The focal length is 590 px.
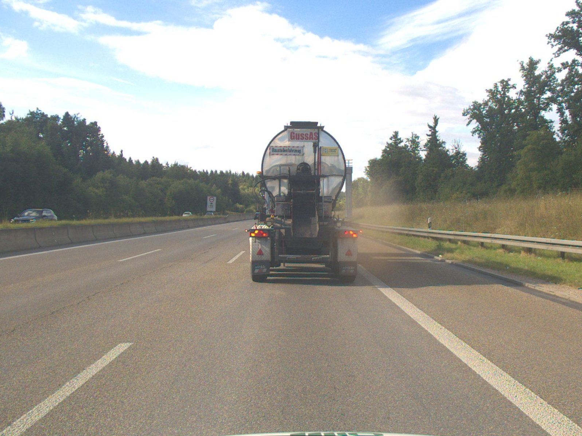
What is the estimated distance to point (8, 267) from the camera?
629 inches

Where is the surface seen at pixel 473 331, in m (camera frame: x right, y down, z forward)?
(2.42, 1.44, 7.73)

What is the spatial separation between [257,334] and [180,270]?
9022mm

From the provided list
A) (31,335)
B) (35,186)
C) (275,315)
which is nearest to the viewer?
(31,335)

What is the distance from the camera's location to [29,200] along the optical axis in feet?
240

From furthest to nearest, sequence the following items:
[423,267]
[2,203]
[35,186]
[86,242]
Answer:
[35,186] > [2,203] > [86,242] > [423,267]

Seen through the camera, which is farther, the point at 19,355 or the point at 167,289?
the point at 167,289

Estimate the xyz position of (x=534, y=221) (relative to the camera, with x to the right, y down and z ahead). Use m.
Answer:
(10.34, 0.14, 24.71)

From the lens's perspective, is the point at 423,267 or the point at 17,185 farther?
the point at 17,185

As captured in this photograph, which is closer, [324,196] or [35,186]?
[324,196]

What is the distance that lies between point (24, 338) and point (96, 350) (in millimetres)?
1227

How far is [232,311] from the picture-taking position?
9426mm

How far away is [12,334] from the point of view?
294 inches

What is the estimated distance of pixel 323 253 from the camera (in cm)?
1309

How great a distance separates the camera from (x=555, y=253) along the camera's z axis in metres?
18.3

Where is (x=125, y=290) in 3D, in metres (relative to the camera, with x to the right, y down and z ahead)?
(-3.31, 1.38, 11.85)

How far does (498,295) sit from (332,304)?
11.6 ft

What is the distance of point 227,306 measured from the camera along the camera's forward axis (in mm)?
9942

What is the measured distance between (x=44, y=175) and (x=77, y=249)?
56060 millimetres

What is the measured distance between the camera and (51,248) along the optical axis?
24.3 m

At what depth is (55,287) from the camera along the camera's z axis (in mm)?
12248

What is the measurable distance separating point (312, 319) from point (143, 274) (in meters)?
7.51

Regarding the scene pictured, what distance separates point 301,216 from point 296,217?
0.13m
